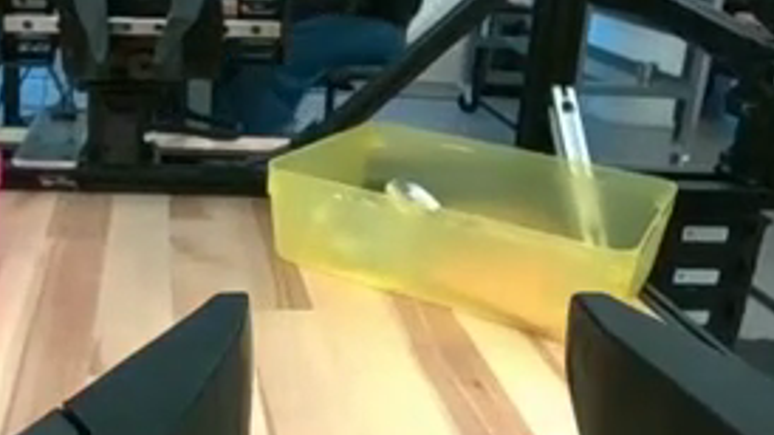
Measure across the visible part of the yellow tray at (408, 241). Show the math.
Physical size ≈ 24.8 cm
Edges: (269, 186), (651, 265)
Apparent size = √((651 − 269)² + (265 − 186)²) = 390 px
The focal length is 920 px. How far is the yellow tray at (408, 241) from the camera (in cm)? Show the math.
Depth = focal length × physical size / apparent size = 920 × 24.8 / 390 = 58.5 cm
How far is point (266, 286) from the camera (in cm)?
59.7
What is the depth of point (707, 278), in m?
0.86
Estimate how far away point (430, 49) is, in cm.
76.4
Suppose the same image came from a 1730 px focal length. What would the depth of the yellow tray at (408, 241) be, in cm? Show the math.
Depth = focal length × physical size / apparent size = 1730 × 24.8 / 390 = 110.0 cm
